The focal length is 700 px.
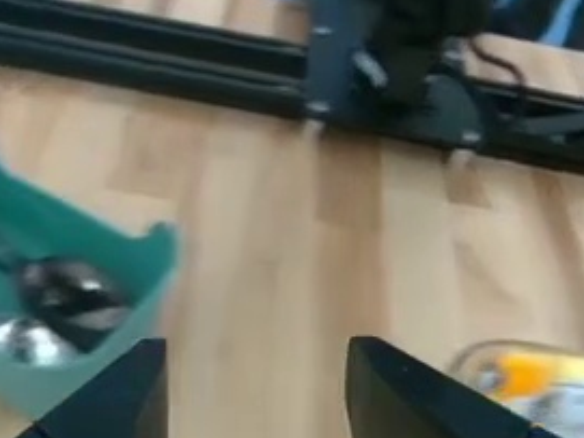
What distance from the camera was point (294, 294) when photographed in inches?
15.39

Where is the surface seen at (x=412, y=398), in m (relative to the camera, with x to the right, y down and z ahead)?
(0.014, 0.021, 0.084)

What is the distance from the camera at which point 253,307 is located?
0.378 meters

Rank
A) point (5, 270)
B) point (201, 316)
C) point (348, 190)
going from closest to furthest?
point (5, 270) → point (201, 316) → point (348, 190)

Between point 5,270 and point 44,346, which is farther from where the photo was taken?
point 5,270

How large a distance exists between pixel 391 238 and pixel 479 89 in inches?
6.14

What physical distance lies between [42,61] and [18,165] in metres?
0.104

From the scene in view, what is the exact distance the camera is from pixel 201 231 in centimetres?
40.9

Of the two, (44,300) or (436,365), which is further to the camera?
(436,365)

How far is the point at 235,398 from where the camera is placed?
0.335 metres

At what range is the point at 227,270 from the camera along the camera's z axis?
393 mm

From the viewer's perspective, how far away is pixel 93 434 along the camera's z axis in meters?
0.069

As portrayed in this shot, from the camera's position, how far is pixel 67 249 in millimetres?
355

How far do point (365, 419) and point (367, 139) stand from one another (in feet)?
1.380

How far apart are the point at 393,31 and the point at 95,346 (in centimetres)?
28.1

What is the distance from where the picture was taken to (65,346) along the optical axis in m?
0.307

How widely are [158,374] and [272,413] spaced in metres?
0.257

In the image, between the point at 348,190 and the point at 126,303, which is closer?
the point at 126,303

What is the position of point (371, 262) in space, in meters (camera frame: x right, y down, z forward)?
(0.046, 0.026, 0.422)

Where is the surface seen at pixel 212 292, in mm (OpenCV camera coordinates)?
(-44, 40, 379)

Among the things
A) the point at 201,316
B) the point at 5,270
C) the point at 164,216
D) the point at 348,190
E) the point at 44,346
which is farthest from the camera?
the point at 348,190

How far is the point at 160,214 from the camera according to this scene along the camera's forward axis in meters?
0.412

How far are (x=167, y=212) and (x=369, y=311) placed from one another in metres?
0.132
